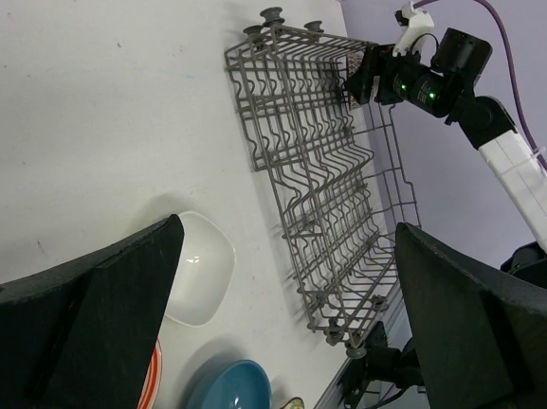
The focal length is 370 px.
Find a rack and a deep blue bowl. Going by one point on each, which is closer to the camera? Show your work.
Rack: pixel (329, 155), depth ≈ 71.3 cm
Deep blue bowl: pixel (239, 387), depth ≈ 43.3 cm
Comparison: 43.3 < 71.3
Closer to the camera: deep blue bowl
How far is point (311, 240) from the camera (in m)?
0.624
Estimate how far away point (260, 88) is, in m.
0.560
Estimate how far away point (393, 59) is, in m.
0.587
